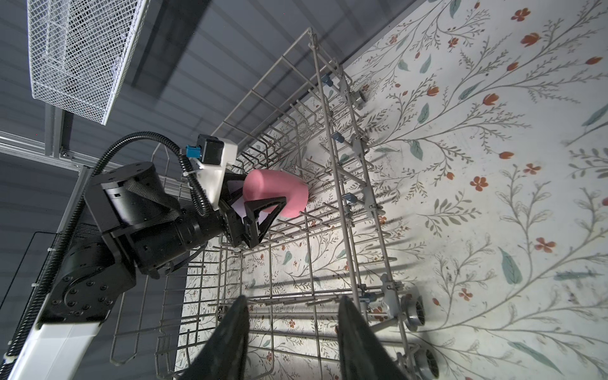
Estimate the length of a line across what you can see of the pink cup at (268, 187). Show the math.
Actual size ≈ 11.6 cm
Edge pixels: (245, 178), (307, 203)
Size in the image = √((307 − 245)² + (203 − 178)²) = 67 px
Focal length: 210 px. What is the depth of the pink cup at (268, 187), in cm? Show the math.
Distance from the camera = focal length × actual size / size in the image = 210 × 11.6 / 67 = 36.4 cm
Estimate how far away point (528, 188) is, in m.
0.23
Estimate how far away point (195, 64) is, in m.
0.49
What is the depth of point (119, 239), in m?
0.25
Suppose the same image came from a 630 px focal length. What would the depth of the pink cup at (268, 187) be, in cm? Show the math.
Distance from the camera = focal length × actual size / size in the image = 630 × 11.6 / 67 = 109.1 cm
